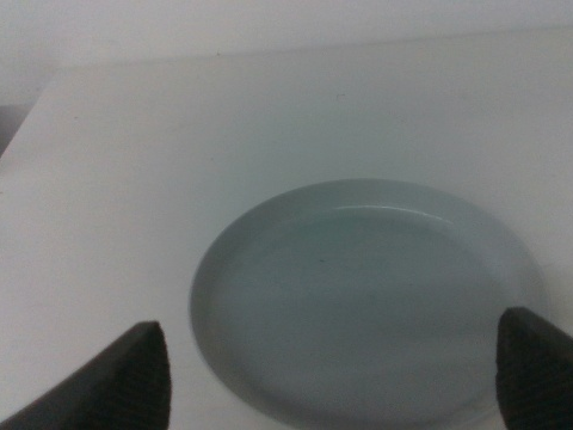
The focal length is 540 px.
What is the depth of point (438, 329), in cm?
28.5
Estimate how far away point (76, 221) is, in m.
0.377
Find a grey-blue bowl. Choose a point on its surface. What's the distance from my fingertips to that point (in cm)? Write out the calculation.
Where the fingertips would meet: pixel (337, 356), depth ~ 11.9 cm
Grey-blue bowl: pixel (355, 298), depth ~ 30.6 cm
Ahead = object depth - fingertip depth = 30.6 - 11.9 = 18.7 cm
Right of the fingertips ~ 1.6 cm
Down from the fingertips ~ 1.6 cm
Straight-line distance = sqrt(ahead**2 + right**2 + down**2) = sqrt(18.7**2 + 1.6**2 + 1.6**2) = 18.8 cm
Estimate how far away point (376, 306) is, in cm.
29.9
